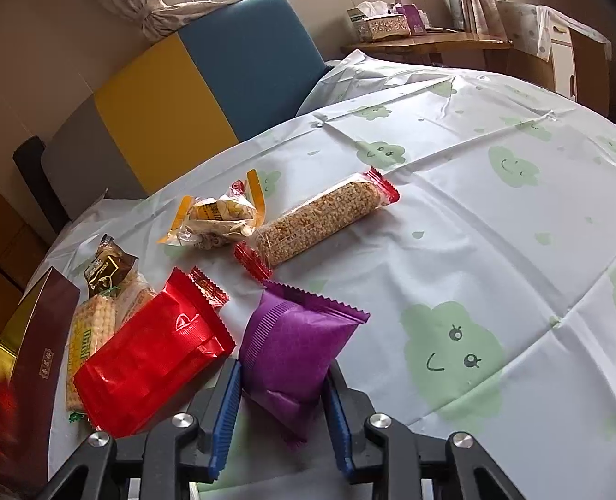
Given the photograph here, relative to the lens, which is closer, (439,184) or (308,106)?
(439,184)

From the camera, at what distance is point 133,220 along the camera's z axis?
14.50 inches

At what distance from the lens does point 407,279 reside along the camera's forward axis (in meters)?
0.15

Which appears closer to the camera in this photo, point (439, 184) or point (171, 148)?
point (439, 184)

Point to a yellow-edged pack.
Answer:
(218, 219)

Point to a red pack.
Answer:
(153, 357)

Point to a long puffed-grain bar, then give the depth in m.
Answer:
[319, 221], 0.185 m

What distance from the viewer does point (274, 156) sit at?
32.9cm

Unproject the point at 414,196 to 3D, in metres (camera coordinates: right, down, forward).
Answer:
(0.078, -0.041, 0.197)

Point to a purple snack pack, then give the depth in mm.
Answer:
[291,343], 95 mm

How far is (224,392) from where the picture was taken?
8.2 centimetres

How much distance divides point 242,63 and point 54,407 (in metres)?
0.97

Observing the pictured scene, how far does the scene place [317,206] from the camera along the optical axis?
0.609ft

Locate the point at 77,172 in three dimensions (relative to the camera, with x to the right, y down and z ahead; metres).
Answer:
(-0.858, -0.340, 0.790)

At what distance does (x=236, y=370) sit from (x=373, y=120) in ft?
1.05

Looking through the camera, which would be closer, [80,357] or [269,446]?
[269,446]

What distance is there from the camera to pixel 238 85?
0.79 m

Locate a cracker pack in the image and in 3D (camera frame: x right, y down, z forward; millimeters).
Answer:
(98, 325), at (-152, 50, 160)

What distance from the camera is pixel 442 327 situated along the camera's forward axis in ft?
0.40

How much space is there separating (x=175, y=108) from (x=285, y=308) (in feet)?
3.08

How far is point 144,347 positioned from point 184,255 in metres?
0.12

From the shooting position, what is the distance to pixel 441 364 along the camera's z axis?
108 mm
